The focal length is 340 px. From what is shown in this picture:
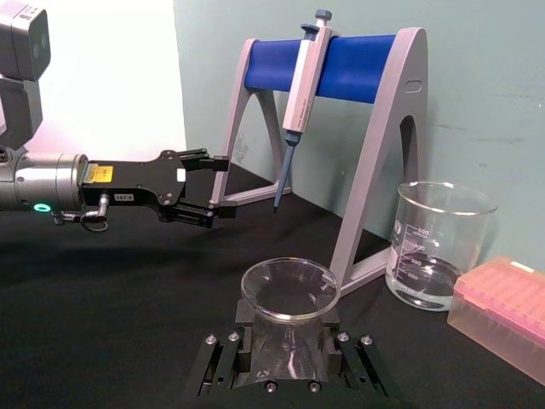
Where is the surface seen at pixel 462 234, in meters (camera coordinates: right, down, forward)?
(0.181, 0.028, 0.313)

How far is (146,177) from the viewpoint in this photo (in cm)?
33.2

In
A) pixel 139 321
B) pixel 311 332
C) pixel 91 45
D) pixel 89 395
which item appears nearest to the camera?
pixel 311 332

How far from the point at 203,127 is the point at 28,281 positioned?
64.3 cm

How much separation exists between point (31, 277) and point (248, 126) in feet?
1.630

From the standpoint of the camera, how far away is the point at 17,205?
30.2 cm

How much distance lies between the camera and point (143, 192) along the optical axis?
0.326m

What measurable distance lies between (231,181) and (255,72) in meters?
0.263

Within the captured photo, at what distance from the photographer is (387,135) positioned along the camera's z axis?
1.066ft

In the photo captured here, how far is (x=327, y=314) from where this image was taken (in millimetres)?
145

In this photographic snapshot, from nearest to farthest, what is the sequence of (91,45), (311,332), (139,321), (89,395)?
(311,332) → (89,395) → (139,321) → (91,45)

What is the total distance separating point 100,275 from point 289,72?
343 mm

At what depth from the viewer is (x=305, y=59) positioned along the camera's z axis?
377 mm

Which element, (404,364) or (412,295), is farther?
(412,295)

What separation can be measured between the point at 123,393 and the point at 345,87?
1.155 feet

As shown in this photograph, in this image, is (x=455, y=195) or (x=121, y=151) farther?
(x=121, y=151)

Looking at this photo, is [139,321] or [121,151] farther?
[121,151]

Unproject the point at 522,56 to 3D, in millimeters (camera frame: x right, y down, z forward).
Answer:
(238, -140, 314)

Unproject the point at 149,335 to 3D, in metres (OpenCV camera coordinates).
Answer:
(-0.112, 0.121, 0.309)

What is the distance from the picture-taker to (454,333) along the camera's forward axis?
321 millimetres

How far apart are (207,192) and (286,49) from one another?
12.31 inches

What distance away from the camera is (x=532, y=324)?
27.0 centimetres

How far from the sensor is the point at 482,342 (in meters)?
0.307
